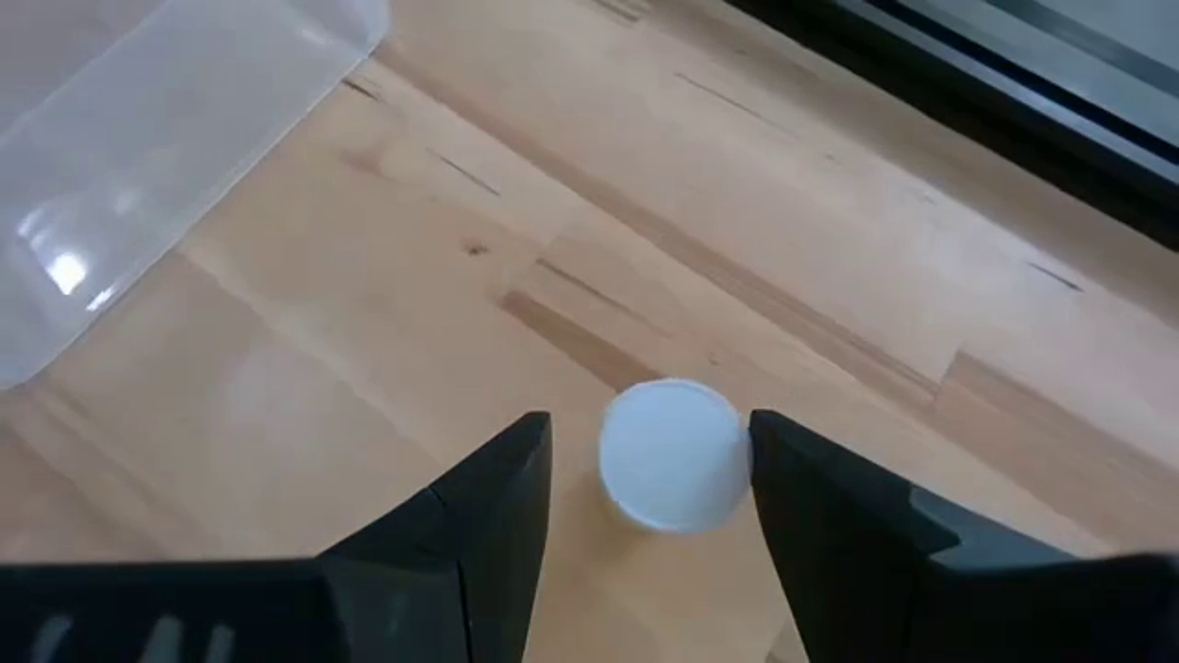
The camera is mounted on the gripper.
1. How much jaw opening does the white cap require?
2.6 centimeters
